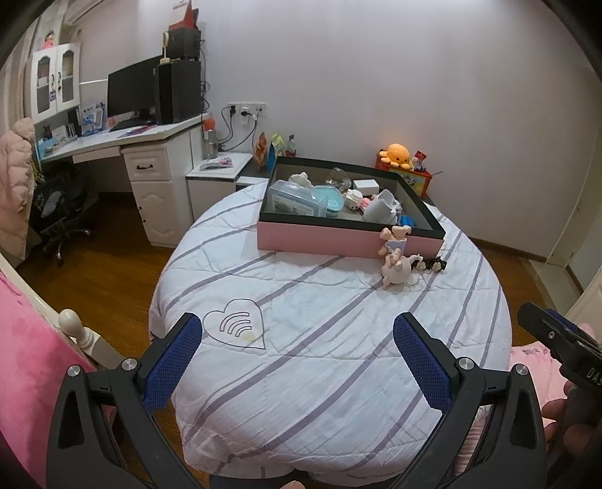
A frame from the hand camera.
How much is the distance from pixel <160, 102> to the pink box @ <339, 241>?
1260 millimeters
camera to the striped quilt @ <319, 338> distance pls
226 millimeters
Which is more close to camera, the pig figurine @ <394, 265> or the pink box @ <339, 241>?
the pig figurine
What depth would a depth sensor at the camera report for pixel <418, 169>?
1253 millimeters
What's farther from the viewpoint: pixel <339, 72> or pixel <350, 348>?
pixel <339, 72>
